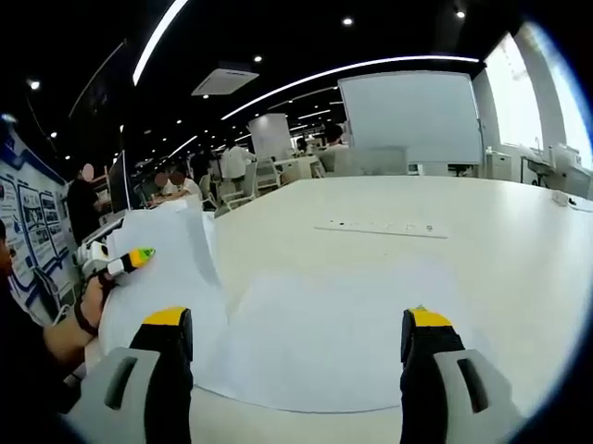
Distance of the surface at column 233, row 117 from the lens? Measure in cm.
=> about 448.8 centimeters
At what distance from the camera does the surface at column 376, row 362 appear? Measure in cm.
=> about 13.7 centimeters
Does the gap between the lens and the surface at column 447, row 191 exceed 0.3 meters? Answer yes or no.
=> yes
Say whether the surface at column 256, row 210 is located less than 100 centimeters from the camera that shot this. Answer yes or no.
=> yes
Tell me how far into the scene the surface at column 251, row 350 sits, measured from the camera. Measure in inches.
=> about 7.0 inches
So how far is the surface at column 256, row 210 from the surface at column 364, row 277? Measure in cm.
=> about 53.8 centimeters
